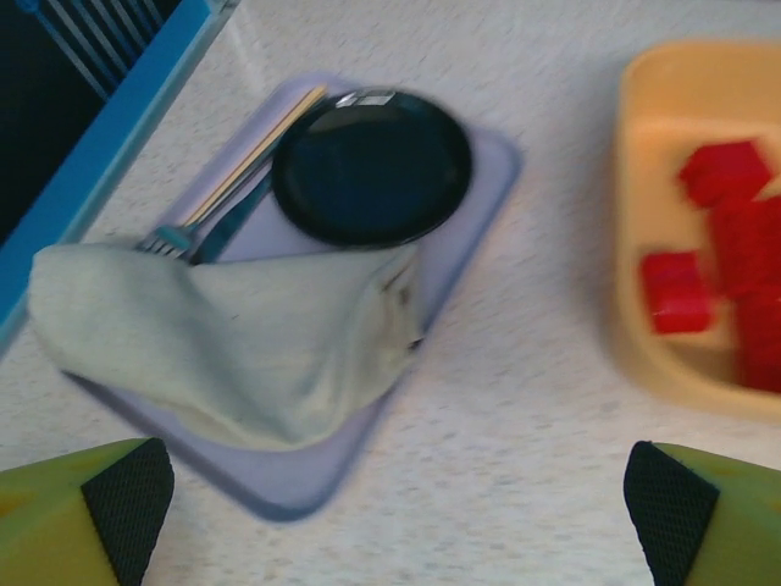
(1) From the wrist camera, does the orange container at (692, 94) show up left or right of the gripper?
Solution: Right
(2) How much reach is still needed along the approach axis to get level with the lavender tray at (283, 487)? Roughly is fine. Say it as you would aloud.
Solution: One hundred twenty millimetres
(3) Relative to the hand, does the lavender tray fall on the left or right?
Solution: Left
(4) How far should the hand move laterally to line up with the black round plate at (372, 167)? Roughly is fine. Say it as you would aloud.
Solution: Twenty millimetres to the left
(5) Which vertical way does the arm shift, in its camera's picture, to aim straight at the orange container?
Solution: Up
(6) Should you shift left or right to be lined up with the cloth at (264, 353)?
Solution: Left
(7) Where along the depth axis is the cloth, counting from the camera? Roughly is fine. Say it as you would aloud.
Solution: Two hundred eighty-six millimetres
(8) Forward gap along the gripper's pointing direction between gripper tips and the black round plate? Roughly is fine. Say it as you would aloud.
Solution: Two hundred eighty-eight millimetres
